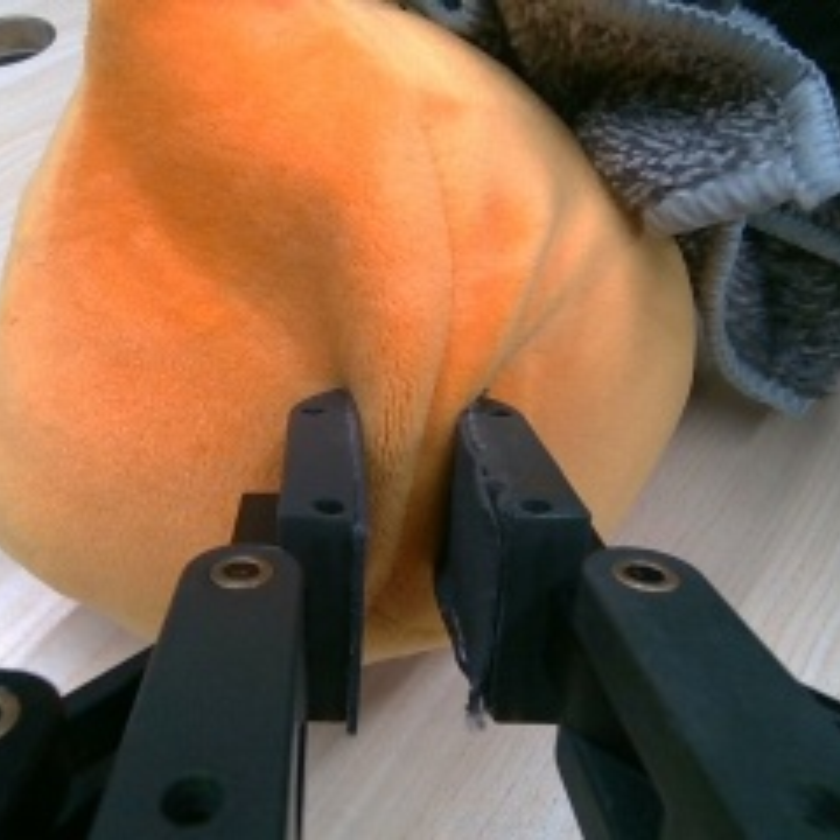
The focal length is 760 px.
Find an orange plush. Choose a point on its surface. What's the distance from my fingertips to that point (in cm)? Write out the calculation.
Where the fingertips would meet: pixel (401, 470), depth: about 11.4 cm
Orange plush: pixel (323, 218), depth: about 9.5 cm
Ahead = object depth - fingertip depth = 9.5 - 11.4 = -1.9 cm
Right of the fingertips: about -1.1 cm
Down from the fingertips: about -3.3 cm
Total distance = sqrt(ahead^2 + right^2 + down^2) = sqrt((-1.9)^2 + (-1.1)^2 + (-3.3)^2) = 4.0 cm
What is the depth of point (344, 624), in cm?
7.9
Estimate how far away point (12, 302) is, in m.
0.112
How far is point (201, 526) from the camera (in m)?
0.105
